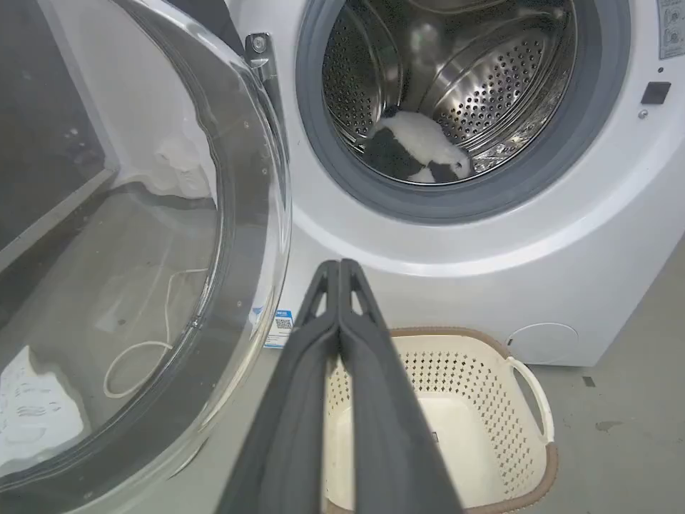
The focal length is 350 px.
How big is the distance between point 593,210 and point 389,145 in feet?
1.072

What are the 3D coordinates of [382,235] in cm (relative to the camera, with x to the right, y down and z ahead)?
(5.6, -3.0, 49.4)

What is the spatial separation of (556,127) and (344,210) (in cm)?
27.7

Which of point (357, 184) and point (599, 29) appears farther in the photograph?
point (357, 184)

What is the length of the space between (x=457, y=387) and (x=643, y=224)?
1.165 ft

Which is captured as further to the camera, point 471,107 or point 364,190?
point 471,107

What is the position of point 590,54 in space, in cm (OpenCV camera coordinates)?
(24.8, -20.3, 33.2)

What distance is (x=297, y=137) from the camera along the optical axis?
1.366ft

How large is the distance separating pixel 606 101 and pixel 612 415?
1.660 feet

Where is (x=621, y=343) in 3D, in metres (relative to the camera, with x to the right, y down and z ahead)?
(0.542, 0.169, 0.663)

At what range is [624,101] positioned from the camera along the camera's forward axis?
0.347 m

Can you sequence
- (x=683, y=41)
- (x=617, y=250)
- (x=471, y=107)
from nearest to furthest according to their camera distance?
(x=683, y=41) < (x=617, y=250) < (x=471, y=107)

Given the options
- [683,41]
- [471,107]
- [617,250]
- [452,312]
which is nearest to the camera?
[683,41]

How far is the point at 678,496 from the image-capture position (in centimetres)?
46.4

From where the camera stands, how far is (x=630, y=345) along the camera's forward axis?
0.658m

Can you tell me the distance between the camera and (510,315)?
0.539m

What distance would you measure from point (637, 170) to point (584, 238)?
9.5 cm

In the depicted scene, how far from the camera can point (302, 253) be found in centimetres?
50.6

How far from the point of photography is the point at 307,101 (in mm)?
388

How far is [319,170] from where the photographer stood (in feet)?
1.452

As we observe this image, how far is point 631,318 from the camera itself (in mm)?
705

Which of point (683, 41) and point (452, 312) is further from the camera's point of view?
point (452, 312)

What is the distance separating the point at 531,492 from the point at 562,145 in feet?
1.250
